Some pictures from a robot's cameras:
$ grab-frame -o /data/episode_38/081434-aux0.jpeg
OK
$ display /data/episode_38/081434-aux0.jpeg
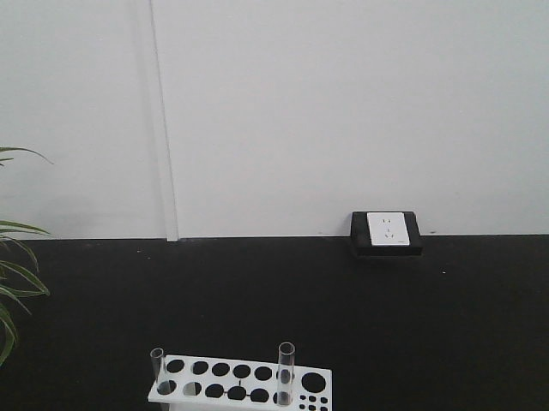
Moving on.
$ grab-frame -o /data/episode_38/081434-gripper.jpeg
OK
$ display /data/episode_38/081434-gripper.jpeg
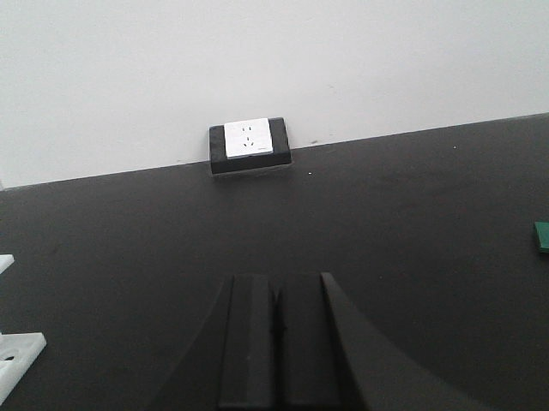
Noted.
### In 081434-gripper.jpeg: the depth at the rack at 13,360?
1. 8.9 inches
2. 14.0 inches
2

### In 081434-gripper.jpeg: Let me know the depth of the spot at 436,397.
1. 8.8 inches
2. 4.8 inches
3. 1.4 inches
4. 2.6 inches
4

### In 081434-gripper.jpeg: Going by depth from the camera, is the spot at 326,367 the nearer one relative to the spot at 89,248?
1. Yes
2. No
1

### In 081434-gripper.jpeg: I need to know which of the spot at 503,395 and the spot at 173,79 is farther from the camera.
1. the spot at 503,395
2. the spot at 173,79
2

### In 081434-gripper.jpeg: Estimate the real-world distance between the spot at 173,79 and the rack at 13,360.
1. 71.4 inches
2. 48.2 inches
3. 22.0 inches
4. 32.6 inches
3

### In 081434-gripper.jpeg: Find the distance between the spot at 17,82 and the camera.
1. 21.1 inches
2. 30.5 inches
2

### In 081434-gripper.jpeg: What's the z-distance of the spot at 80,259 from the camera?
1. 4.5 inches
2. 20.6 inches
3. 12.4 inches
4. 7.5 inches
2

